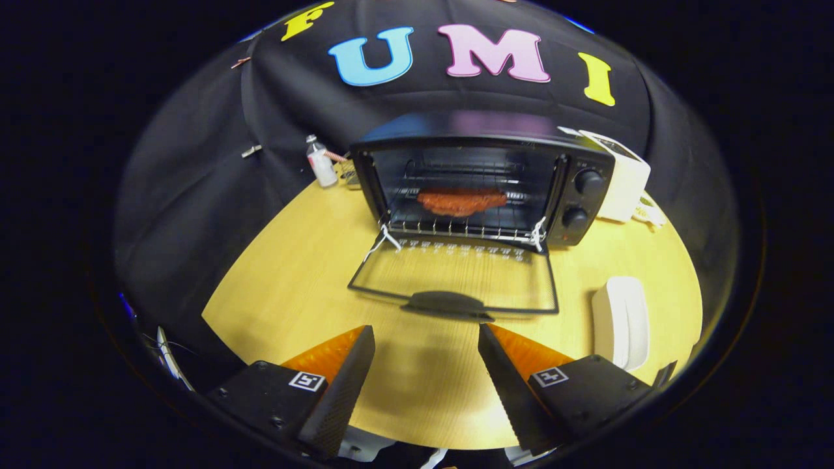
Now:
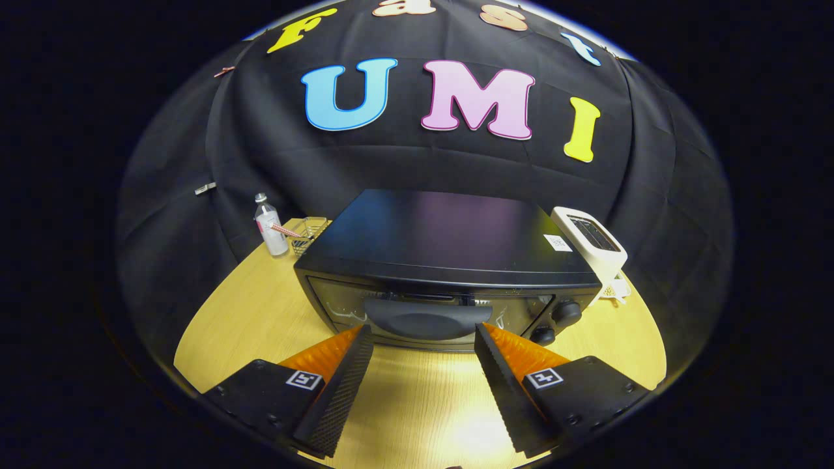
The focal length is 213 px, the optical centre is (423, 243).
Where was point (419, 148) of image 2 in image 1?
[450, 92]
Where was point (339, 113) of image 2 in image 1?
[371, 71]
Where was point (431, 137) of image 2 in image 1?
[458, 83]
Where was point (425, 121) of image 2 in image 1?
[450, 70]
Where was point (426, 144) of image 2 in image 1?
[455, 88]
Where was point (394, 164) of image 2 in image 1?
[430, 107]
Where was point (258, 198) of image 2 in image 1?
[308, 138]
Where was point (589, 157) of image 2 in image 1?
[611, 102]
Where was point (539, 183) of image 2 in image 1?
[569, 119]
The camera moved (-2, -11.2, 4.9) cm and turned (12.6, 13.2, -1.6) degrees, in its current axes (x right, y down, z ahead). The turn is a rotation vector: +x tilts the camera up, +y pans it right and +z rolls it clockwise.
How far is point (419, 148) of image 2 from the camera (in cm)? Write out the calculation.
Same point in image 1: (450, 92)
Lens distortion: too large to triangulate
Depth by eye ≈ 63.1 cm
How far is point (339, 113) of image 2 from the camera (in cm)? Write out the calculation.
Same point in image 1: (371, 71)
Lens distortion: too large to triangulate
Depth by eye ≈ 54.8 cm
